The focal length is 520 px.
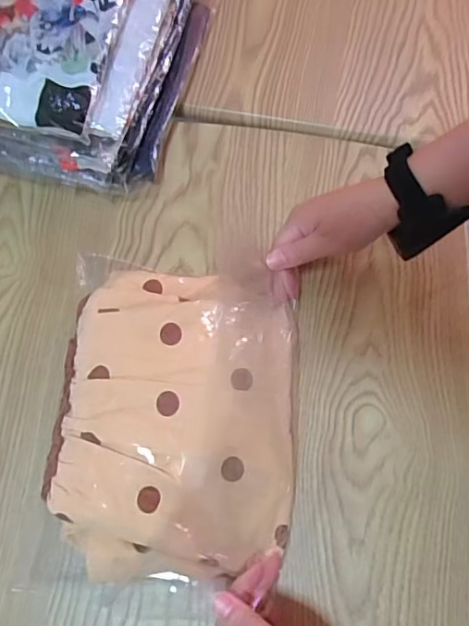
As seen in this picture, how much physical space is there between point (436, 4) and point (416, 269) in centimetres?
33.5

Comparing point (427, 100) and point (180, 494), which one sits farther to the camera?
point (427, 100)

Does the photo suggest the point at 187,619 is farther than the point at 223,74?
No

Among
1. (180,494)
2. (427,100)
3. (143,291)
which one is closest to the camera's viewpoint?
(180,494)

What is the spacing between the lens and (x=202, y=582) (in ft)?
1.39

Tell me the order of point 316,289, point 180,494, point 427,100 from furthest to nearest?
1. point 427,100
2. point 316,289
3. point 180,494

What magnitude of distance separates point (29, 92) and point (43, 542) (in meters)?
0.38

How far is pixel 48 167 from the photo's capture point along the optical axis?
1.590ft

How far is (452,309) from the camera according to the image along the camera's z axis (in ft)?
1.67

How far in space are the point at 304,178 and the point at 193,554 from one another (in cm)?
36.9

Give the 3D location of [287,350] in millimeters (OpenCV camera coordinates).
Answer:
(46, 33, 461)

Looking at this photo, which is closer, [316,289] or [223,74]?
[316,289]

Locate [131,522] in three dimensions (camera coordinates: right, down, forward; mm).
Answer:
(-78, 158, 397)

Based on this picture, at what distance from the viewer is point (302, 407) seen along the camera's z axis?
0.48m

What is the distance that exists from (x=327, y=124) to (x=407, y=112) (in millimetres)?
86

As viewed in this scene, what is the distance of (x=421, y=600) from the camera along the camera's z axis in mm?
435

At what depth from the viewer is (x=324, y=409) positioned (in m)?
0.48

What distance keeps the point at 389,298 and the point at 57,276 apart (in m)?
0.33

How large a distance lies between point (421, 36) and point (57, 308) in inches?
19.72

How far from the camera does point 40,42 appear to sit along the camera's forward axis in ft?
1.41

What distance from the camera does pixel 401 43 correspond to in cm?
58.3

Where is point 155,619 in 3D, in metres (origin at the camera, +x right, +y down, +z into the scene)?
(-0.064, 0.246, 0.426)

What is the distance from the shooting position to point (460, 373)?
1.606ft
